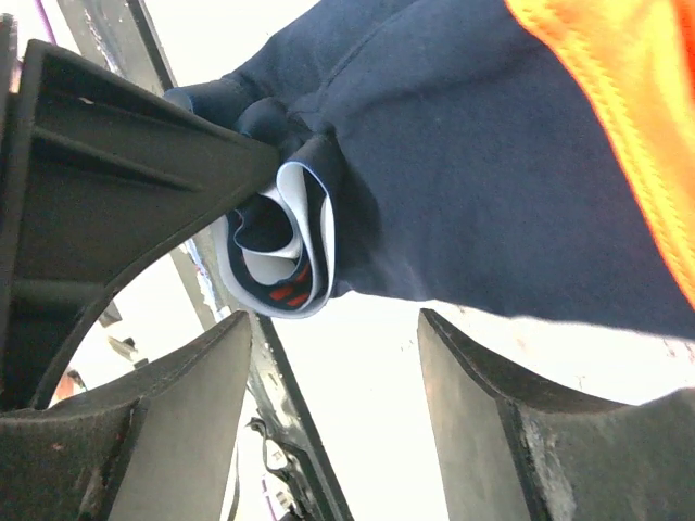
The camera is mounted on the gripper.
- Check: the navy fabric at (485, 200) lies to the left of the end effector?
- no
